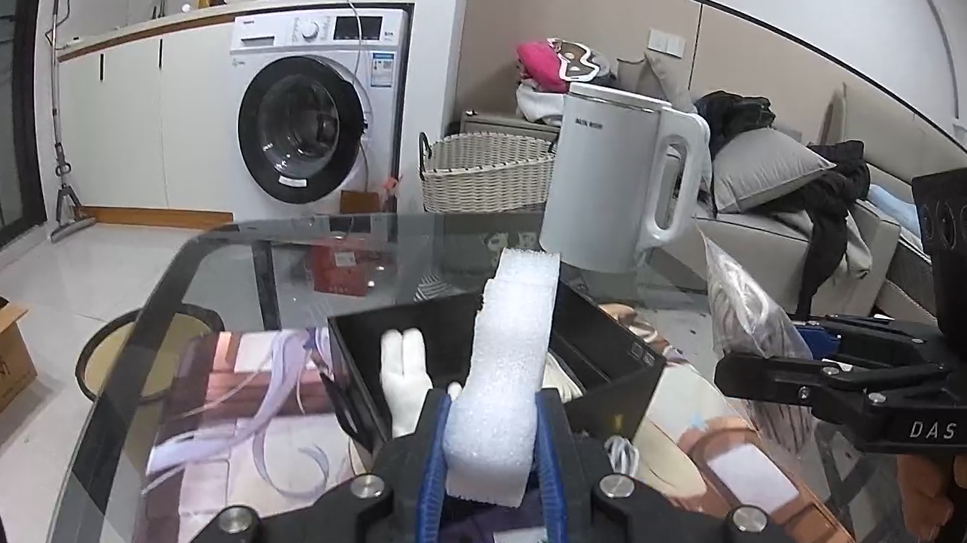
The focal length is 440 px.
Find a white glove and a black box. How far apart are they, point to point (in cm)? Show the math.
White glove: at (407, 382), depth ≈ 25.4 cm
Black box: at (610, 363), depth ≈ 29.9 cm
Difference in the image plane ≈ 13.3 cm
Depth difference = 29.9 - 25.4 = 4.5 cm
Straight-line distance = √(difference in the image plane² + depth difference²) = √(13.3² + 4.5²) = 14.0 cm
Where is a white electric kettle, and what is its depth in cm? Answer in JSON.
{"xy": [602, 207], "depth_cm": 51.9}
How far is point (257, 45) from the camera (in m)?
1.130
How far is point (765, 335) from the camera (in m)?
0.153
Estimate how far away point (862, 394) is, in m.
0.119
